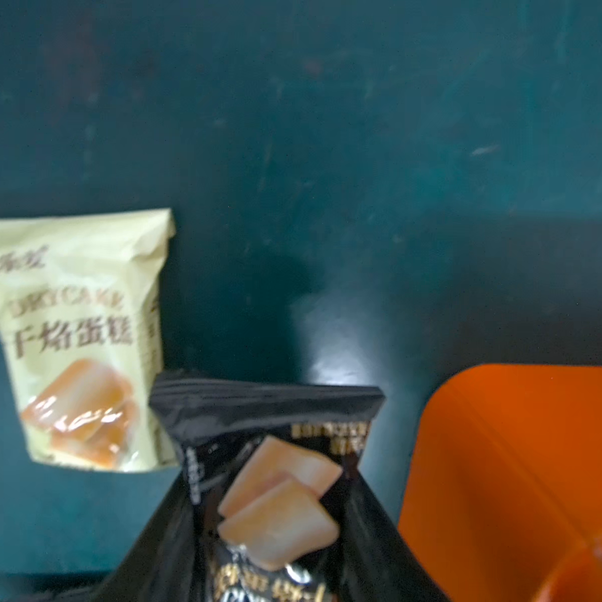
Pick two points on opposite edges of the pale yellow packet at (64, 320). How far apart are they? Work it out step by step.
True size ≈ 6.4 cm
Opposite edges: (59, 217), (73, 467)
Size in the image = √((73 - 59)² + (467 - 217)²) = 250 px
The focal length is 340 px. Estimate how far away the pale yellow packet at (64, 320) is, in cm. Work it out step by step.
Depth = focal length × true size / size in the image = 340 × 6.4 / 250 = 8.7 cm
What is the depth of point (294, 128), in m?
0.086
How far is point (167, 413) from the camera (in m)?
0.070
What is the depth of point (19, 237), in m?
0.081
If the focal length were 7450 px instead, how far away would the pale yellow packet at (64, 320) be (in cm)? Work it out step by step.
Depth = focal length × true size / size in the image = 7450 × 6.4 / 250 = 190.7 cm
